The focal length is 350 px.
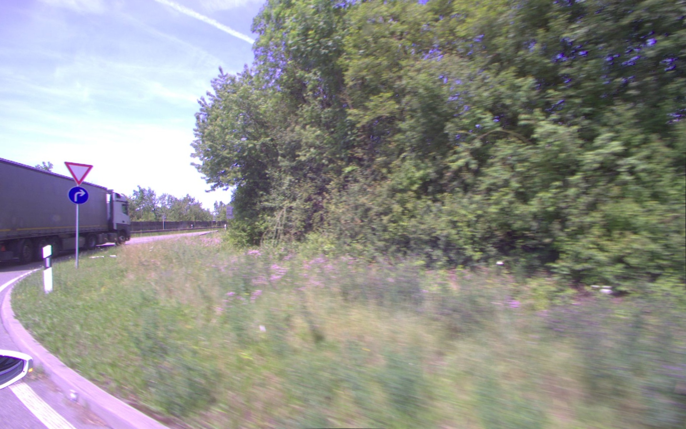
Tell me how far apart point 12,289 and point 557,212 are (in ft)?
39.1

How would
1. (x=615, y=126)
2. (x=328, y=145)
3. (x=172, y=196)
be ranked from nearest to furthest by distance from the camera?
(x=615, y=126), (x=328, y=145), (x=172, y=196)

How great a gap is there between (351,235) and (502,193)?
501 centimetres

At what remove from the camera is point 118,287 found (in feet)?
24.5

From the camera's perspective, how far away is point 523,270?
7888mm

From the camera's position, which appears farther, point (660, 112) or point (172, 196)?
point (172, 196)

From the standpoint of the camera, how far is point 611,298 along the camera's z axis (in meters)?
6.09

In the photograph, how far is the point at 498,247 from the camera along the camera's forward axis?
30.7 feet

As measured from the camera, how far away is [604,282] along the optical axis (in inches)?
246

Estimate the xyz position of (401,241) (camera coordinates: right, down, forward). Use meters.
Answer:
(1.67, 0.56, 10.15)

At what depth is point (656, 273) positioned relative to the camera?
5975mm

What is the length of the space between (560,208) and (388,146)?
16.8 feet

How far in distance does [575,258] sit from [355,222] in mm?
6292

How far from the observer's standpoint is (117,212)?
25.2 meters

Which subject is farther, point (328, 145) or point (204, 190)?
point (204, 190)

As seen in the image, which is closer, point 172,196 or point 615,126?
point 615,126

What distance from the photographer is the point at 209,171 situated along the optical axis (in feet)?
55.7

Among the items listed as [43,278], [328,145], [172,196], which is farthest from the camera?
[172,196]

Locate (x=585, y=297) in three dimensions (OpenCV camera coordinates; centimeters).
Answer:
(448, 136, 650)

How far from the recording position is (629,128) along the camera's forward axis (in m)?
6.48

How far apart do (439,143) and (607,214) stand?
444cm

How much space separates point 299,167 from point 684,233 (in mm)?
15128

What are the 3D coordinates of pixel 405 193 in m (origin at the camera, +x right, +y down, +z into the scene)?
(1.88, -0.80, 10.63)
